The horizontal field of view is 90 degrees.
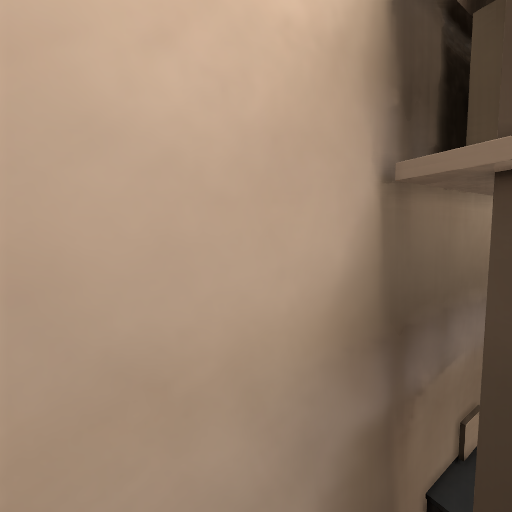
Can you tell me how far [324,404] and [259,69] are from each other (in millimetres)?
502

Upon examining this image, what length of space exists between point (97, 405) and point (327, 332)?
1.048ft

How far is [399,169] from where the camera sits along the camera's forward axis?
16.93 inches

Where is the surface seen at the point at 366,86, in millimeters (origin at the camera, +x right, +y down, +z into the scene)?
(185, -283, 428)

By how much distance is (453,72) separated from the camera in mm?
590

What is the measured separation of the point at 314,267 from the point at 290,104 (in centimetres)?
23.1

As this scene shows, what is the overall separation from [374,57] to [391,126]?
0.381ft

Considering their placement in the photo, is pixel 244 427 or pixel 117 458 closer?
pixel 117 458

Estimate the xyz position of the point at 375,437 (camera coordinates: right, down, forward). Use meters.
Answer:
(0.242, 0.367, 0.517)

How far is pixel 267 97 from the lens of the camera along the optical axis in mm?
325

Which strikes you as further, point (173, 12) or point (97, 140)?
point (173, 12)

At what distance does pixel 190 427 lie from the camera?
0.982 ft

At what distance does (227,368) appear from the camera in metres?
0.32

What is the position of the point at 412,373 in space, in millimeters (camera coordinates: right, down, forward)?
(357, 268, 583)

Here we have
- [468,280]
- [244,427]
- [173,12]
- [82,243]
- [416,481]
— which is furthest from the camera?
[468,280]

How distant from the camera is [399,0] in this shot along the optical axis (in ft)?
1.51

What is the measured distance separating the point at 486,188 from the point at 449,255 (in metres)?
0.17

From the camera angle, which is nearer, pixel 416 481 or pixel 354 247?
pixel 354 247

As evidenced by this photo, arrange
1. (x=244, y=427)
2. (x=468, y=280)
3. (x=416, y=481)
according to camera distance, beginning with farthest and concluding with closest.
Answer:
(x=468, y=280) > (x=416, y=481) > (x=244, y=427)

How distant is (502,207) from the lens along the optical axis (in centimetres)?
38.1

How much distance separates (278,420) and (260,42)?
1.660 ft

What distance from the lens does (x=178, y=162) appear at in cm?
27.1

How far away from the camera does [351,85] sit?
0.41 m
